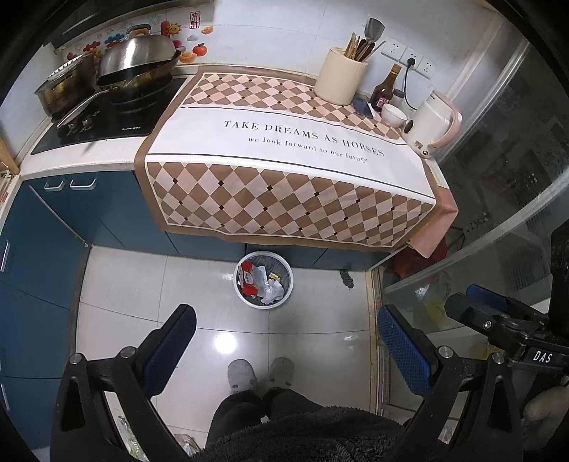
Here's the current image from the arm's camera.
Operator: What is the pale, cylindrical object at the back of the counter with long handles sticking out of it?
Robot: It is a jar holding cooking utensils.
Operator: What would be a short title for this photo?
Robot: Overhead view of a home kitchen
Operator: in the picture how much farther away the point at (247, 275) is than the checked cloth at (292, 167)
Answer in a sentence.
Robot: Along the depth axis, the point at (247, 275) lies beyond the checked cloth at (292, 167) by 0.391 meters.
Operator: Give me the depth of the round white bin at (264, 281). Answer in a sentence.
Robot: The round white bin at (264, 281) appears at a camera distance of 0.951 meters.
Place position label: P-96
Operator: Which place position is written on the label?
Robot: P-96
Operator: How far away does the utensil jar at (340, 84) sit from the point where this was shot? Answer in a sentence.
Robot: The utensil jar at (340, 84) sits 0.594 meters from the camera.
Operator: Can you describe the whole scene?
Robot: A fisheye view looks down on a kitchen with blue cabinets, a pale tiled floor and a counter partly covered by a checked mat with printed text. Pots and pans sit on a black stove at the left, while a jar, a bottle and a kettle stand toward the right. Someone's feet and dark gripper parts are visible near the bottom.
